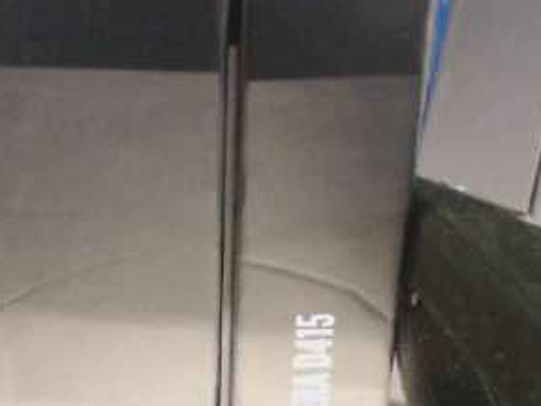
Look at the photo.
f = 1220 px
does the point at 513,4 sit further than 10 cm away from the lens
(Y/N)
Y
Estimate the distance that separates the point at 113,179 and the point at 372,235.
Roughly 3.0 cm.
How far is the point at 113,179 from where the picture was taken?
That's 13.2 cm.
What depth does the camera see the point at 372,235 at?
Its depth is about 13.9 cm.
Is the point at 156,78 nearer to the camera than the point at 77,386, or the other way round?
The point at 156,78, by the look of it.
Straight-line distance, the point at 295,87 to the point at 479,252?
Best guess: 2.8 cm.
